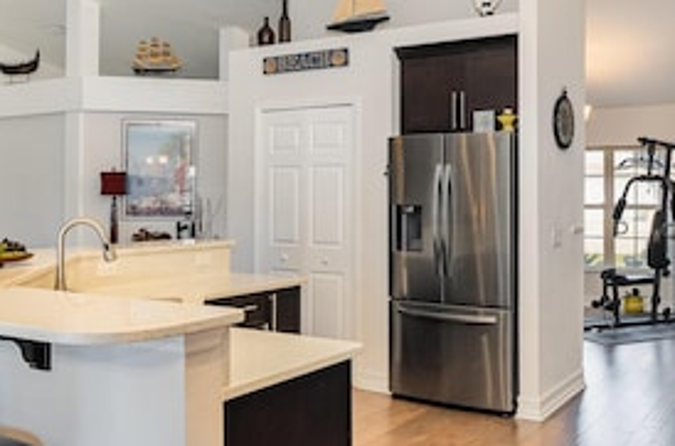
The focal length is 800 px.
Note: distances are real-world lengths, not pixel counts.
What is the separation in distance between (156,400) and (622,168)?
7729 millimetres

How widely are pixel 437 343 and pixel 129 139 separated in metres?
4.36

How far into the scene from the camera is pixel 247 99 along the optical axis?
5.97m

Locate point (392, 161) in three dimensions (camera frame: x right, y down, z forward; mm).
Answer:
(360, -394, 5052)

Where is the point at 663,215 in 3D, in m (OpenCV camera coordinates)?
(3.18, -0.07, 7.52)

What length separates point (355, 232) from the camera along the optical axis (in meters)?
5.43

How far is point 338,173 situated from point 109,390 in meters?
3.60

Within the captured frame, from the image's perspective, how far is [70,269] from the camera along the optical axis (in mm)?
3713

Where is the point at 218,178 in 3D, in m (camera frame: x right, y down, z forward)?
(-1.18, -0.46, 8.28)

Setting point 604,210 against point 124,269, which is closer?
point 124,269

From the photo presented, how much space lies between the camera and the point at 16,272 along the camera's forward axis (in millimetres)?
3182

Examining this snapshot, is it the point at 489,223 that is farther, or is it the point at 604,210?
the point at 604,210

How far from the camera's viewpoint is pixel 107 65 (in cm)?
946

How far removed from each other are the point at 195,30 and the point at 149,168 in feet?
4.75

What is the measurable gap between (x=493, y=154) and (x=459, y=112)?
550 millimetres

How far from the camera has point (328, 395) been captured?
90.9 inches

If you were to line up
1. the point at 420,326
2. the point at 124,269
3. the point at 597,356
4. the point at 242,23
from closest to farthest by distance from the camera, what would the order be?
the point at 124,269, the point at 420,326, the point at 597,356, the point at 242,23

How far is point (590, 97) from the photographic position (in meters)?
8.35

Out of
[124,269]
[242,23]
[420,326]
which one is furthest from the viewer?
[242,23]

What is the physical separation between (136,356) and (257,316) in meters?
2.64

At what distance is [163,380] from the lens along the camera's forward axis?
191 centimetres

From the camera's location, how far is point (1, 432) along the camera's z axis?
90.8 inches

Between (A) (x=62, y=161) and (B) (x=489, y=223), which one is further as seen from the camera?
(A) (x=62, y=161)
